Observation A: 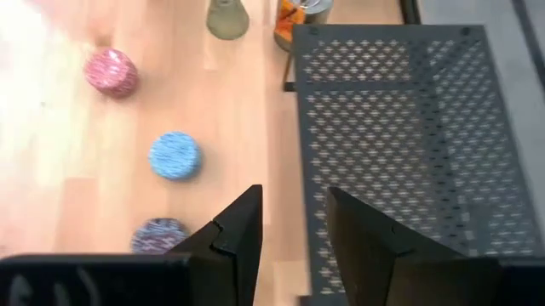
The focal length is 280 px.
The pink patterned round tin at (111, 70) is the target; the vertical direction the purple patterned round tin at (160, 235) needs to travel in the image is up.
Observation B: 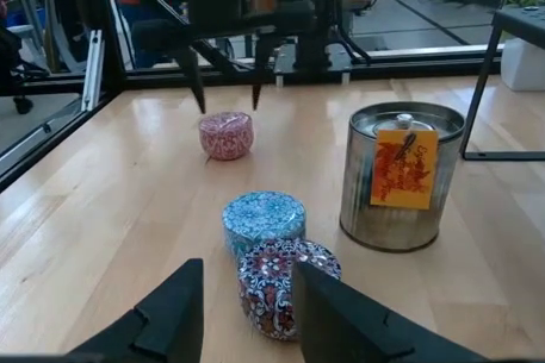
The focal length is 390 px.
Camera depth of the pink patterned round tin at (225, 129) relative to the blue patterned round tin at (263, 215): farther.
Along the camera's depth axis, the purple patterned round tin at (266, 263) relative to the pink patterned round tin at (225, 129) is closer.
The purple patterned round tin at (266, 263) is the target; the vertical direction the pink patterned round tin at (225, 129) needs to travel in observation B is down.
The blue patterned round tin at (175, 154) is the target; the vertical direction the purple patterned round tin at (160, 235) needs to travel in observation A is up.
